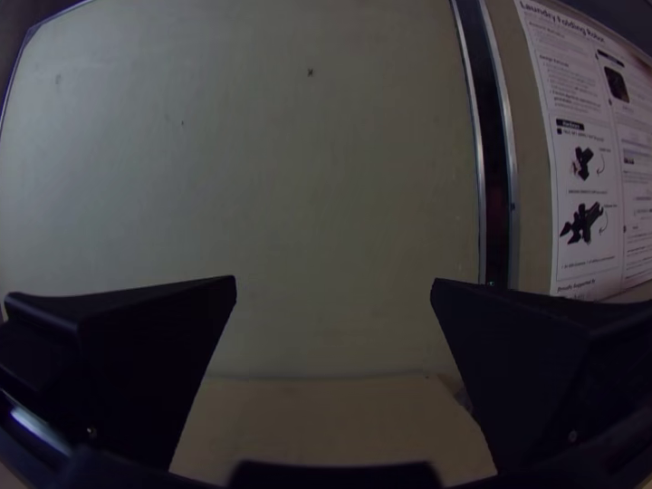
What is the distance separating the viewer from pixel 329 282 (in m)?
0.629

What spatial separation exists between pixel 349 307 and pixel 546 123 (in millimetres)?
661

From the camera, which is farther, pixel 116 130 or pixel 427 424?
pixel 116 130

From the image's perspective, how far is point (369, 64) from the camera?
1.986 ft

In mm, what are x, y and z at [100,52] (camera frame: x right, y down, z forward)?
(-648, -513, 576)

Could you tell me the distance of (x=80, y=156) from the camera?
1.958 feet

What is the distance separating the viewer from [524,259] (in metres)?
0.624

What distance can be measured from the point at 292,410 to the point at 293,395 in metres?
0.053

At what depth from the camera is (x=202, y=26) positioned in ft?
1.927

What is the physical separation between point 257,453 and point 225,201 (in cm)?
47.7

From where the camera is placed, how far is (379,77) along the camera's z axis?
1.994 feet

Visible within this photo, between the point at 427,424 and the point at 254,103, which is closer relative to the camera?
the point at 427,424

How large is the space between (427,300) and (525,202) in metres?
0.325

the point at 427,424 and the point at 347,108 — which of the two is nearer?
the point at 427,424

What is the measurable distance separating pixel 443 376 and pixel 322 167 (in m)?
0.546

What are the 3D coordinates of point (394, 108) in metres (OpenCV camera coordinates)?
(0.147, -0.291, 0.612)

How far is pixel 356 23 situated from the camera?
0.598 m

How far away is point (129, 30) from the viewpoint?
576 mm

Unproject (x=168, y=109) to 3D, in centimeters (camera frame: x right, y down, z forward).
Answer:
(-36.6, -30.0, 60.1)

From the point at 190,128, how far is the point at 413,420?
2.381 feet

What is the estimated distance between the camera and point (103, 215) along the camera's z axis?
61.1 cm
